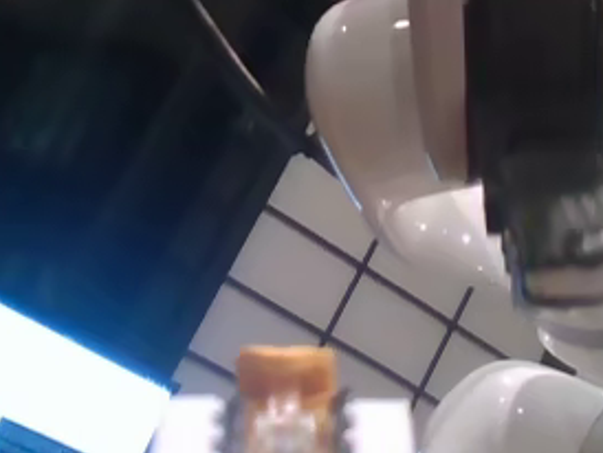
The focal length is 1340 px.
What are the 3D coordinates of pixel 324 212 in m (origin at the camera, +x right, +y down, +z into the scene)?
(0.053, -0.032, 3.069)

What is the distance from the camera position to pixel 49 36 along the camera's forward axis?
9.635 feet

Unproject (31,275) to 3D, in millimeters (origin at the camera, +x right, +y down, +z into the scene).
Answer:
(-583, 106, 2933)

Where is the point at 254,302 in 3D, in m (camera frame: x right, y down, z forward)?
(-0.105, 0.168, 3.004)

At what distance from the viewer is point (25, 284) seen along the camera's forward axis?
292.9cm

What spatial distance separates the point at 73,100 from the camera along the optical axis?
296.6 cm

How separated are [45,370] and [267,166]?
90.5 centimetres

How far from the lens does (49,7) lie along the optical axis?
292.6cm

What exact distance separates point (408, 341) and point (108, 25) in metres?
1.02

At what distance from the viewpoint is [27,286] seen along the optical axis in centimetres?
292.9

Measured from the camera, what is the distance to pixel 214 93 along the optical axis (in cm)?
306.3

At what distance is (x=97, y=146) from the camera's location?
2988mm

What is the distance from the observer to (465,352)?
328.0 cm

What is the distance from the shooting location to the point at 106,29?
2976 millimetres
